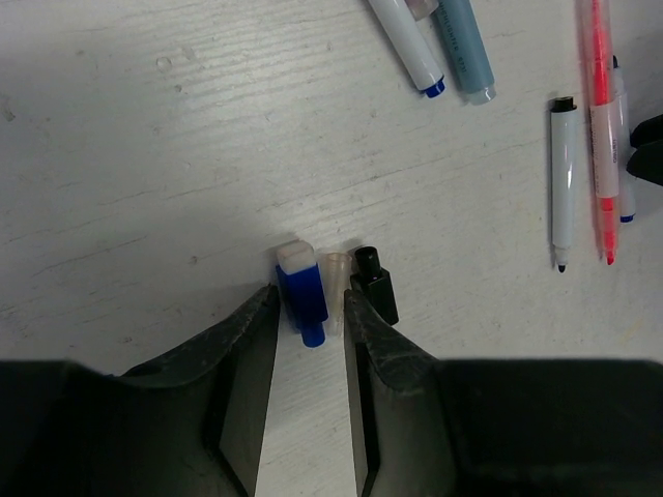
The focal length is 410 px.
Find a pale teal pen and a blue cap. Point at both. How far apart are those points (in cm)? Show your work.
Pale teal pen: pixel (465, 52), depth ≈ 14.5 cm
Blue cap: pixel (301, 294), depth ≈ 14.4 cm
Difference in the image plane ≈ 10.5 cm
Depth difference = 14.5 − 14.4 = 0.1 cm
Total distance = √(difference in the image plane² + depth difference²) = √(10.5² + 0.1²) = 10.5 cm
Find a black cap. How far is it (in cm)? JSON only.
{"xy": [375, 285], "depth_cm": 15.6}
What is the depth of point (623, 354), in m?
0.274
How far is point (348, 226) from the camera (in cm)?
15.7
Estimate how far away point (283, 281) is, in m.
0.145
